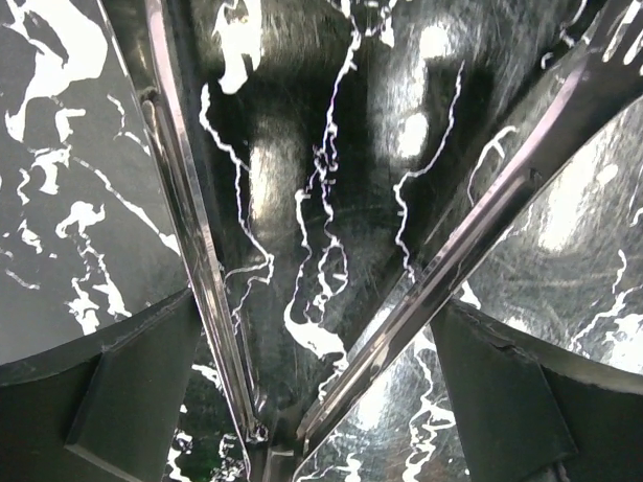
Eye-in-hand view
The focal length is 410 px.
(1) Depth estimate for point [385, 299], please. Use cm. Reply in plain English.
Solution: The depth of point [385, 299] is 16.2 cm.
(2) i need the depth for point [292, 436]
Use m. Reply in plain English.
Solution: The estimated depth of point [292, 436] from the camera is 0.212 m.
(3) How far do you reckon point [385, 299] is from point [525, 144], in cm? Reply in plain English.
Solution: The Euclidean distance from point [385, 299] to point [525, 144] measures 7.4 cm.
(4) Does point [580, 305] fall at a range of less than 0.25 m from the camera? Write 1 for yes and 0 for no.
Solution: 1
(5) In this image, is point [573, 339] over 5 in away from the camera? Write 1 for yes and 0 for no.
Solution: 1
